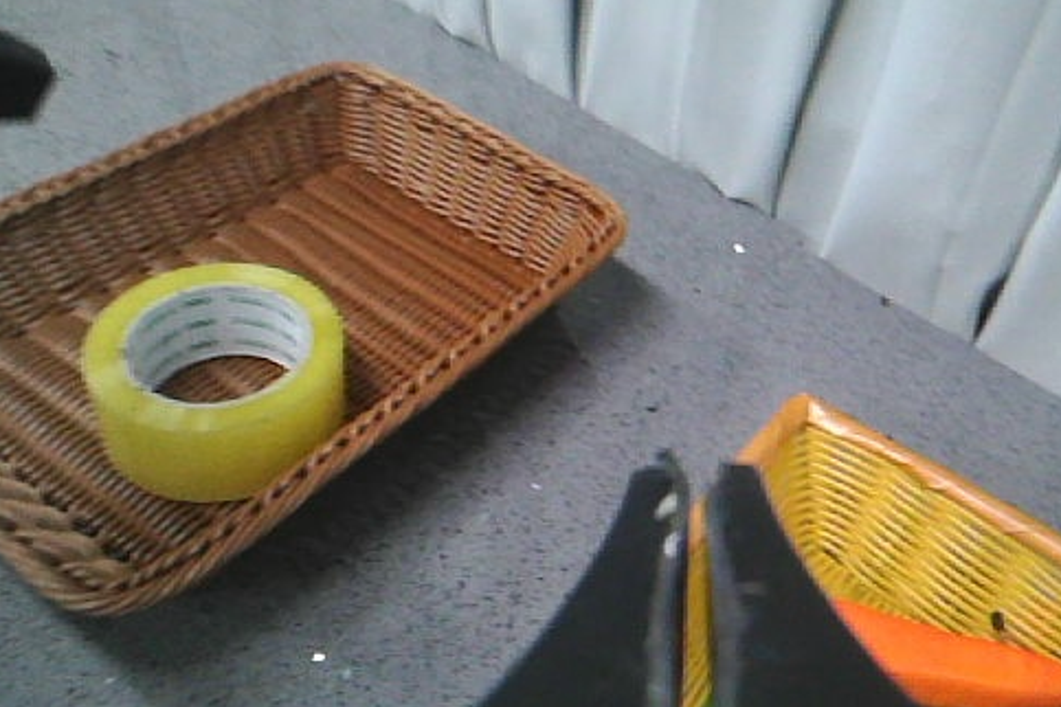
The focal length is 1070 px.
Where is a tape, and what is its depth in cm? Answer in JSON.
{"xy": [203, 453], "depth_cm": 46.2}
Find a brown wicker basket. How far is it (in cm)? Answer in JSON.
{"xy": [339, 174], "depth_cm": 68.0}
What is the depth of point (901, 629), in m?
0.463
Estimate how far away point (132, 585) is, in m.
0.397
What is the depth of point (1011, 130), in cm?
58.2
